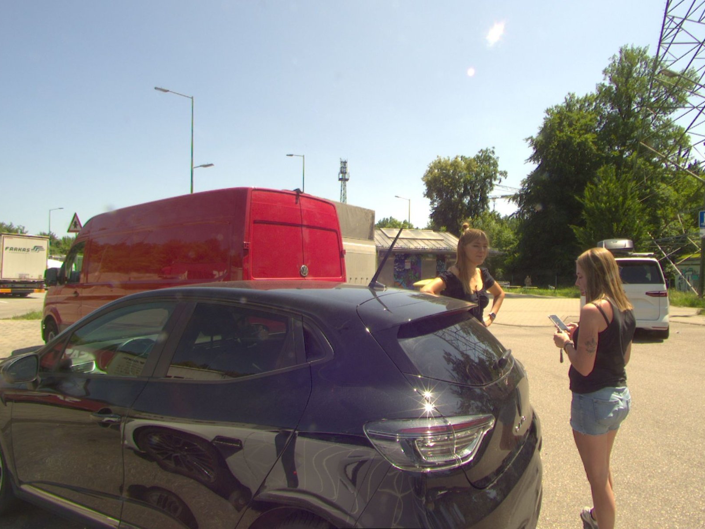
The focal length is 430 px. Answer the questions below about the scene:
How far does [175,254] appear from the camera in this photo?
5.78 metres

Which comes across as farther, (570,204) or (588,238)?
(570,204)

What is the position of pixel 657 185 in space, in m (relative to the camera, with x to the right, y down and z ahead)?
(35.21, -8.80, 48.29)

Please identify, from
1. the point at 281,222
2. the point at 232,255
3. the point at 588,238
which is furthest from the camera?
the point at 588,238

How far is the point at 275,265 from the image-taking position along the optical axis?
524 centimetres

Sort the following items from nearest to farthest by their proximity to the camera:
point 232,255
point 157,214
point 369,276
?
point 232,255 → point 157,214 → point 369,276

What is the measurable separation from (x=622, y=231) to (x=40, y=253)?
40.1 metres

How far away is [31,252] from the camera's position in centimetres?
2960

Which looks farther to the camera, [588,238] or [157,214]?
[588,238]

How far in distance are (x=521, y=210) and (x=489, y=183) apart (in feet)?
31.2

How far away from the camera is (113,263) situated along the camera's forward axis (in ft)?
22.6

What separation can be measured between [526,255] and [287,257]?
5072 cm

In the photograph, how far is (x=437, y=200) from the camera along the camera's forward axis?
67.8m

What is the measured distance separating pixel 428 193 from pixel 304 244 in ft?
199

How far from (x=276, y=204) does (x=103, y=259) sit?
11.8ft

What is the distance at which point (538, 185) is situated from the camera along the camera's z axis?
50367 mm

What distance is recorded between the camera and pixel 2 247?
28218mm

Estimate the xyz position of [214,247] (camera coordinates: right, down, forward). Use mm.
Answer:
(-1646, -199, 5278)

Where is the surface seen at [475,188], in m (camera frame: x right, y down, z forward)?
(17.91, -10.55, 62.27)

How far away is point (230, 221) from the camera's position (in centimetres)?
517

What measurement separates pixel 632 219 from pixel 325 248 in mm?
31343

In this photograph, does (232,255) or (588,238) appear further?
(588,238)

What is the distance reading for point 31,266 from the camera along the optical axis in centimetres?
2962
